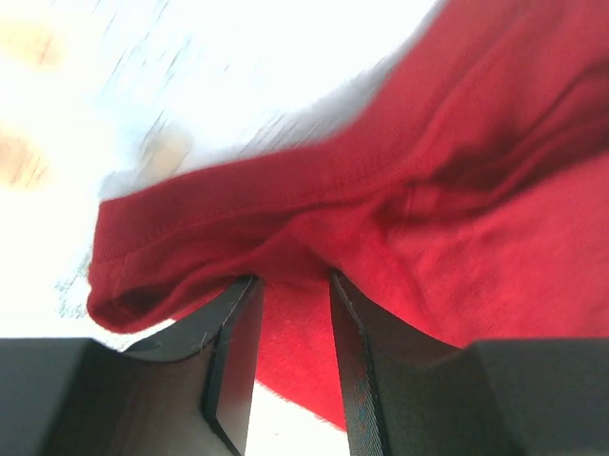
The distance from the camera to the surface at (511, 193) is 12.9cm.
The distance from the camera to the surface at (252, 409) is 20.9cm.
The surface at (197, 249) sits 13.1cm from the camera.
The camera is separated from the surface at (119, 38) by 9.6cm.
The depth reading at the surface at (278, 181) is 12.3cm.
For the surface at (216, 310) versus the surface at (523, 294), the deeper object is the surface at (523, 294).
